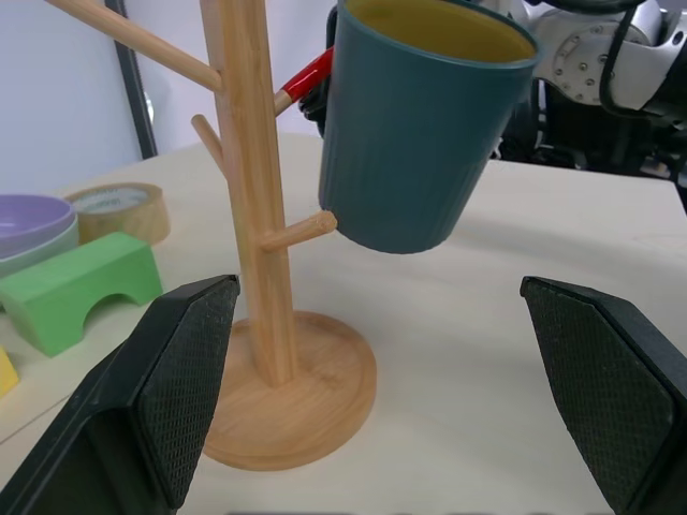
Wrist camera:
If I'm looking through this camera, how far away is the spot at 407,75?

approximately 6.3 in

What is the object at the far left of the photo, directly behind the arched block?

A stack of bowls

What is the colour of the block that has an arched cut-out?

The block with the arched cut-out is green.

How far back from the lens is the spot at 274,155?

approximately 7.8 in

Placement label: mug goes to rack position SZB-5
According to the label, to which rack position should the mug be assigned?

The mug should be assigned to rack position SZB-5.

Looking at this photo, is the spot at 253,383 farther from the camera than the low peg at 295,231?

yes

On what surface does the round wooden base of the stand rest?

On the pale tabletop

